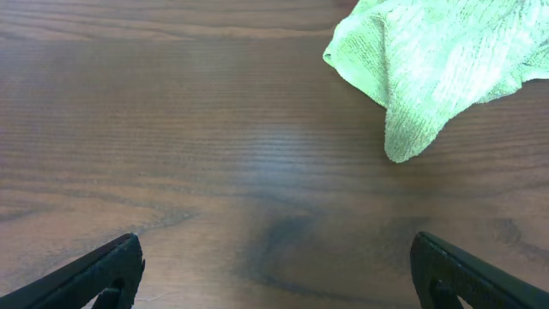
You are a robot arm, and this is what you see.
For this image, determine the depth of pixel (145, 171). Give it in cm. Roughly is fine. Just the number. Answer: 21
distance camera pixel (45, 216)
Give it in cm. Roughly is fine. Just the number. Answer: 19
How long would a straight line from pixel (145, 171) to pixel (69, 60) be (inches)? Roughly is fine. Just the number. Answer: 6
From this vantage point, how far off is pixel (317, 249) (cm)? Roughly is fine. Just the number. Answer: 18
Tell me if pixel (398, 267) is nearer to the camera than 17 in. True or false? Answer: true
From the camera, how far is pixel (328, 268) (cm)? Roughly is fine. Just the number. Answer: 18
